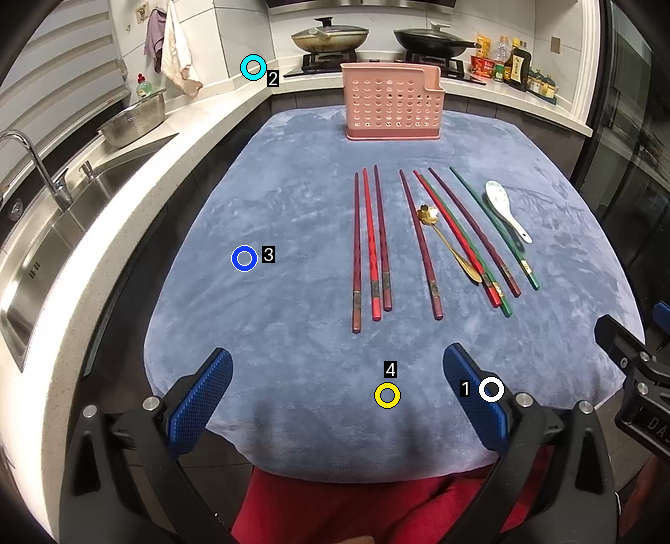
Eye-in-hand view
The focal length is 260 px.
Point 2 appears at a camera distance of 31.3 inches.
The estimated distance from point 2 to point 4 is 47.5 inches.
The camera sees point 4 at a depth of 7.4 inches.
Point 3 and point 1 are 10.8 inches apart.
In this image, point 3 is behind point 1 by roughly 8.5 inches.
